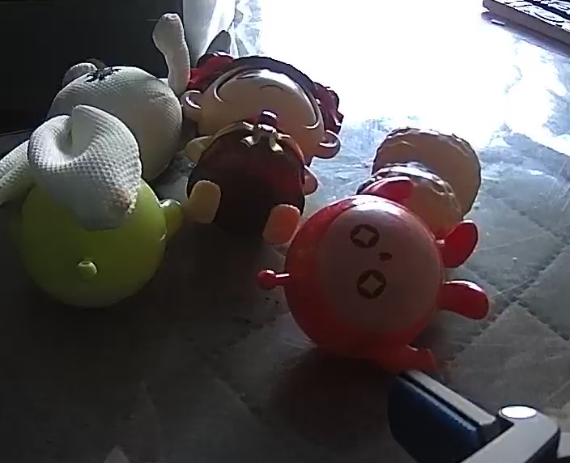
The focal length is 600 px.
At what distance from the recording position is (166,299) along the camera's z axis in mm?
204

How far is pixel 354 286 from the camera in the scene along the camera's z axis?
15.9 cm

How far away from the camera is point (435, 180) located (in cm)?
20.9

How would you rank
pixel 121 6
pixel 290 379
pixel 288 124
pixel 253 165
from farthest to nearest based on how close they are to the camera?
1. pixel 121 6
2. pixel 288 124
3. pixel 253 165
4. pixel 290 379

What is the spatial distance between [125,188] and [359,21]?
0.39 metres

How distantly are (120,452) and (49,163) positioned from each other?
8.1cm

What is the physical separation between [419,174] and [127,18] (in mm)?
164

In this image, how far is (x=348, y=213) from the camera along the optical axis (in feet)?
0.54

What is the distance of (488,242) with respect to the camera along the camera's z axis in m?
0.24

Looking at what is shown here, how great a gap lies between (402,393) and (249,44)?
13.06 inches

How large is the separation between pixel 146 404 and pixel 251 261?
0.07m

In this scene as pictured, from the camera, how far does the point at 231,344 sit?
0.625ft

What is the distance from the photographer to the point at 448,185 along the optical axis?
221 mm

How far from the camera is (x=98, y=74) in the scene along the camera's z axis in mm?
207

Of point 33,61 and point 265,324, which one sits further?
point 33,61

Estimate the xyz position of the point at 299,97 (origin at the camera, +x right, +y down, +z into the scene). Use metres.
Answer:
(0.007, -0.055, 0.243)

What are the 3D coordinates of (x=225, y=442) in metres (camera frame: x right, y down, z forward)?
(-0.015, 0.059, 0.161)

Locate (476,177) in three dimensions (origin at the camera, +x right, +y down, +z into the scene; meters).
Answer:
(0.076, -0.021, 0.230)

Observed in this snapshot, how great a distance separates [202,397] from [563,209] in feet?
0.65

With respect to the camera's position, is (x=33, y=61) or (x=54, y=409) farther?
(x=33, y=61)

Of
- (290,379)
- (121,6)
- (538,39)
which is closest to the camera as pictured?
(290,379)

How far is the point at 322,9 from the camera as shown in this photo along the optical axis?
1.629 feet

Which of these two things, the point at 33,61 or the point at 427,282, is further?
the point at 33,61
